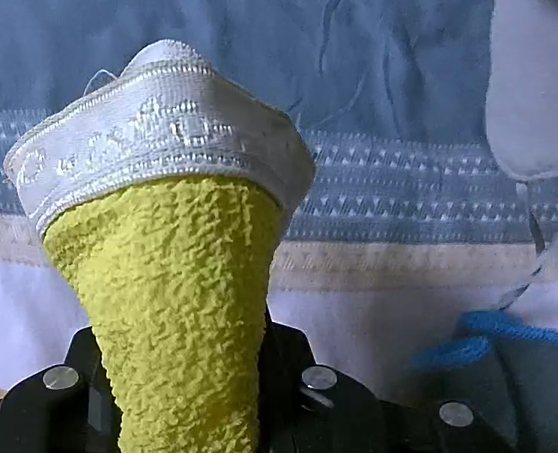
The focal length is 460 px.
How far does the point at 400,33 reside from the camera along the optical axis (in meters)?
0.24

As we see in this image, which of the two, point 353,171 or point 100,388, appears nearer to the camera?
point 100,388

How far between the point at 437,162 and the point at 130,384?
7.11 inches

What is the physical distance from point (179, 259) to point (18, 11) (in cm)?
22.3

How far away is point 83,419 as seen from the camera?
0.07 m

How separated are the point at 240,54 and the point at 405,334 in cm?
15.1

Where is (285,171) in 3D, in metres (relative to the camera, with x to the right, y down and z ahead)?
(0.002, -0.011, 0.098)

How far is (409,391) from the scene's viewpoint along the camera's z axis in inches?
6.95

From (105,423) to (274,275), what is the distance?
11.6cm

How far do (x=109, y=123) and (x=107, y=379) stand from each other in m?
0.05

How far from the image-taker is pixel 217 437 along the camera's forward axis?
0.233 ft

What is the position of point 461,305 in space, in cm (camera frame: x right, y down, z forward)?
(8.0, 3.5, 19.1)

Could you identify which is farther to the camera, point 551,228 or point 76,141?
point 551,228

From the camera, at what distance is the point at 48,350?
160mm

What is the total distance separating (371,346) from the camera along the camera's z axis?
18.2 cm

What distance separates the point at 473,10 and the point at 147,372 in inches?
11.14

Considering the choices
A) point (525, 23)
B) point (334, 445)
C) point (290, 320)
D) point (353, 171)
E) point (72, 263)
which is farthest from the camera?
point (353, 171)

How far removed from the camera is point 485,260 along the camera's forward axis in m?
0.20

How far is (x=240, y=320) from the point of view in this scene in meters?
0.08

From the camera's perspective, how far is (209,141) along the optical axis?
8.6cm

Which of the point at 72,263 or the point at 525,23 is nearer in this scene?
the point at 72,263

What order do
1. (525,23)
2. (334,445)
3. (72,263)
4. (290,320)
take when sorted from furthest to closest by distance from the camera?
(290,320) > (525,23) > (72,263) > (334,445)

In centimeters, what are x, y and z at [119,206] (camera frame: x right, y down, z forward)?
(-2.9, -0.4, 8.2)
